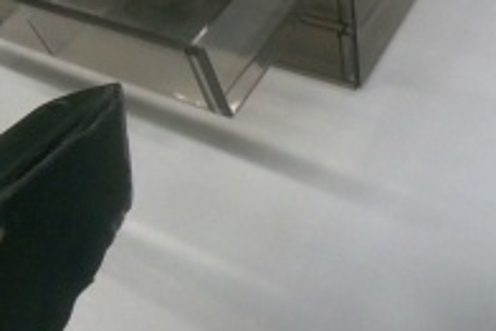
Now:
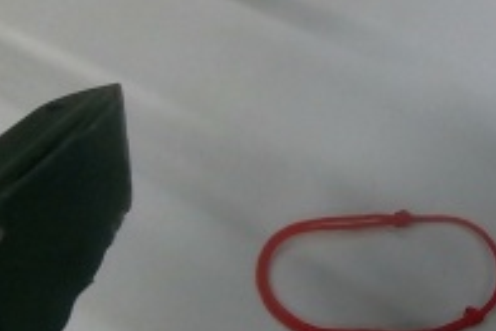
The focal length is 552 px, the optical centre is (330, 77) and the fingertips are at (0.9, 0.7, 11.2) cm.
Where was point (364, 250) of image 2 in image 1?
out of view
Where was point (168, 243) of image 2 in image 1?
out of view
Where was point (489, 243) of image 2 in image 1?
out of view
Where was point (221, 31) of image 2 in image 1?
[277, 203]
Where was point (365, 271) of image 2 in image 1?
out of view
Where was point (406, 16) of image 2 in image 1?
[430, 181]
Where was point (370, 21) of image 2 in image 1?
[401, 187]
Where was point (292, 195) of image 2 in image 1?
out of view
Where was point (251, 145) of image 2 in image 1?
[308, 302]
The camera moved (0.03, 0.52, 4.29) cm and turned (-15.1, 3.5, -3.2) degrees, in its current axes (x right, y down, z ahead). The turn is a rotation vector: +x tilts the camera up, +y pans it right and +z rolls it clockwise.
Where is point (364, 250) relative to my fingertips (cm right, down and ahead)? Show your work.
Same point in image 1: out of view, so can't triangulate
Estimated depth ≈ 14.7 cm
Right of the camera = (x - centre x) × depth / focal length = (364 - 330) × 14.7 / 552 = 0.9 cm
Down from the camera = (y - centre y) × depth / focal length = (250 - 77) × 14.7 / 552 = 4.6 cm
From the fingertips = (right, down, depth) - fingertips = (0.9, 4.6, 14.7) - (0.9, 0.7, 11.2) = (0.0, 3.9, 3.5) cm
If I closed now, would that point be between the fingertips? no
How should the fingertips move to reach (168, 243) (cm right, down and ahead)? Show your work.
Same point in image 1: out of view, so can't triangulate
Estimated depth ≈ 14.9 cm
Right of the camera = (x - centre x) × depth / focal length = (168 - 330) × 14.9 / 552 = -4.4 cm
Down from the camera = (y - centre y) × depth / focal length = (243 - 77) × 14.9 / 552 = 4.5 cm
From the fingertips = (right, down, depth) - fingertips = (-4.4, 4.5, 14.9) - (0.9, 0.7, 11.2) = (-5.3, 3.8, 3.7) cm
If I closed now, would that point be between the fingertips? no
